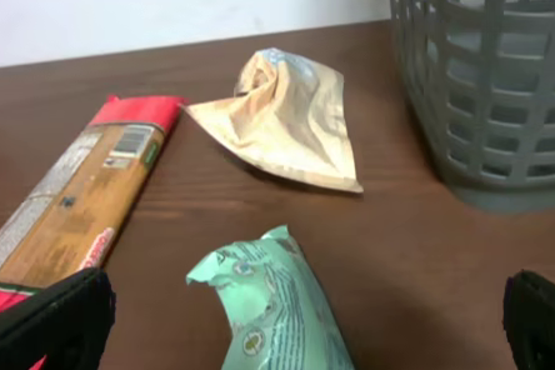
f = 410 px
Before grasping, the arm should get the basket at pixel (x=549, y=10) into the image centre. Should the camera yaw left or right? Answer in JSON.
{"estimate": "right"}
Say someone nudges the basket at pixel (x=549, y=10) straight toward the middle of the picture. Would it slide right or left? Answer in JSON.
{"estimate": "left"}
